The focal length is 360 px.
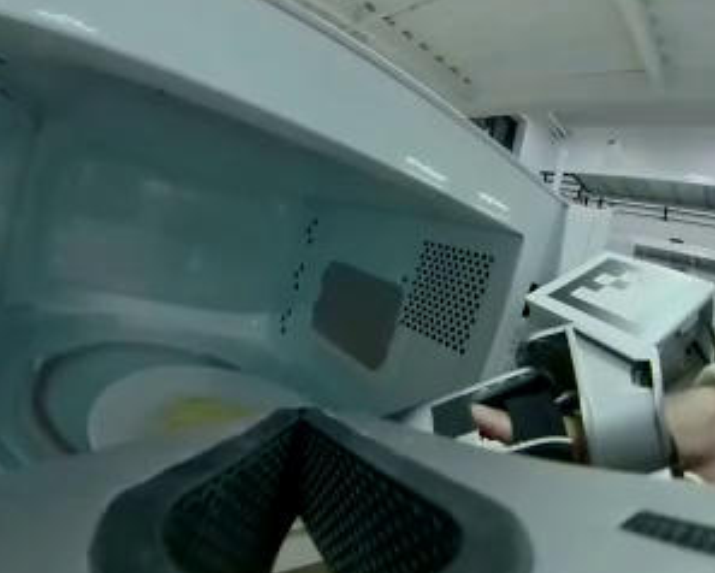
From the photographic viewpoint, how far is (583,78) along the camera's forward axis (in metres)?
2.638

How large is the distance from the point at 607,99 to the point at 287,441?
12.058 feet

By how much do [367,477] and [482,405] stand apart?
7.3cm

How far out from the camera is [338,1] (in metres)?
2.427

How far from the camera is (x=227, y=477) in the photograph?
7.6 centimetres

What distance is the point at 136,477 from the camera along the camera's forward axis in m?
0.065

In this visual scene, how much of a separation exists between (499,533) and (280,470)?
2.49 inches

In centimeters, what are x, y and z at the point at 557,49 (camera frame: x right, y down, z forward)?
(164.5, -180.0, 238.8)

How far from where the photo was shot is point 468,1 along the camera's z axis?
7.091ft

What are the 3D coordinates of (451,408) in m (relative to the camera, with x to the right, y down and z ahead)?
(0.037, 0.048, 0.142)

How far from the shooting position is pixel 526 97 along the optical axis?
301.3cm

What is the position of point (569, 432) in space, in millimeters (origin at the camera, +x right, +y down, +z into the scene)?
(75, 52, 119)

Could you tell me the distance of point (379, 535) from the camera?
0.079 metres

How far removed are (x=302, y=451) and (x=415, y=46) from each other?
366.5 centimetres

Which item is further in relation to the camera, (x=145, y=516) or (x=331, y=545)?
(x=331, y=545)

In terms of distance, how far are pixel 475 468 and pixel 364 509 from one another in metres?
0.028

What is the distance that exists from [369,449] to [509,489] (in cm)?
3.4

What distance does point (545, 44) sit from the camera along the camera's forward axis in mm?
2385

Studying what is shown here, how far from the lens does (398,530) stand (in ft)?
0.242

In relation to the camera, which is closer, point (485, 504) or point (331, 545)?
point (485, 504)
